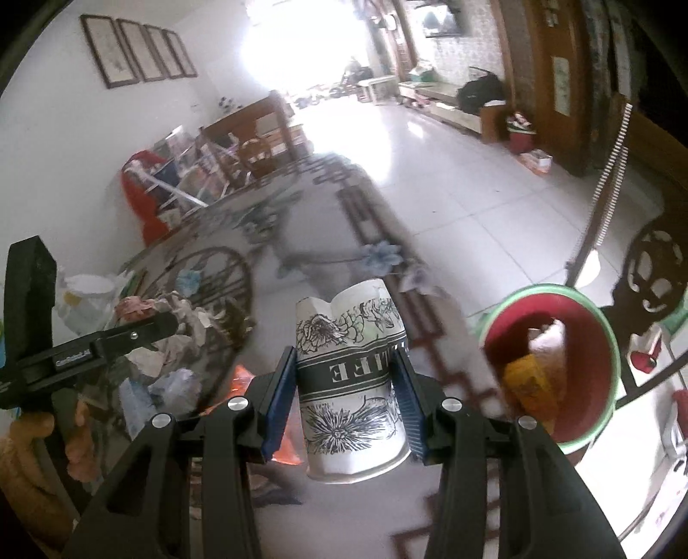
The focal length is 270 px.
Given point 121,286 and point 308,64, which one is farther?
point 308,64

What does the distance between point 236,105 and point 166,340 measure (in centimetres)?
374.3

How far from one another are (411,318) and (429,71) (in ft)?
12.122

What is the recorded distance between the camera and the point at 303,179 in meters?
0.583

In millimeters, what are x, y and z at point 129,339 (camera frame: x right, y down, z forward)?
(-141, 32, 129)

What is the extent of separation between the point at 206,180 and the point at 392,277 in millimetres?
1451

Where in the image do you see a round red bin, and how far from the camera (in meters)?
(559, 366), 0.315 meters

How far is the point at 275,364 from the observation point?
297 millimetres

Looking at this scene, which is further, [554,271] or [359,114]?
[359,114]

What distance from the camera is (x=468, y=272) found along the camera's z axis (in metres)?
1.172

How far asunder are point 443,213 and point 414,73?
2671 mm

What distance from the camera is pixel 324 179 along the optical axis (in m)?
0.547

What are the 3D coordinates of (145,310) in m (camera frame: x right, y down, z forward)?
(-0.146, 0.015, 0.154)

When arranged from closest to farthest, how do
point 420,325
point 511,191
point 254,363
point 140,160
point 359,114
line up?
point 420,325 < point 254,363 < point 140,160 < point 511,191 < point 359,114

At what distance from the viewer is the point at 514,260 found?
3.683 feet

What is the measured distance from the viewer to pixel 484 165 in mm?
1684

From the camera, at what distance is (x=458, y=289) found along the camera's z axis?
1137mm

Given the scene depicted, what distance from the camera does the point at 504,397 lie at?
0.674ft
